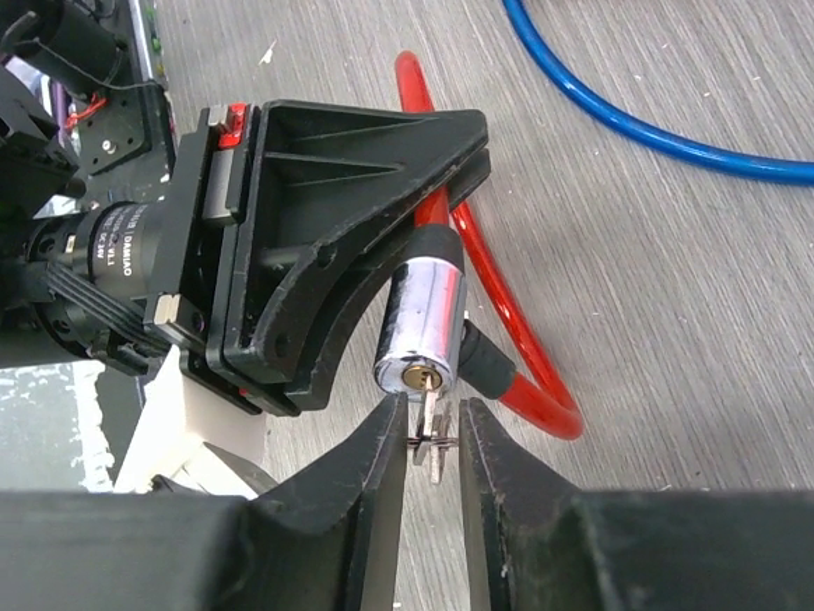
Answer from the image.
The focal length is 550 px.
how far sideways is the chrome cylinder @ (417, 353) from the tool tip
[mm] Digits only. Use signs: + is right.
-4
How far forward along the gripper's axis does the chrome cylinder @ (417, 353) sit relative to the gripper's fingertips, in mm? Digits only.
13
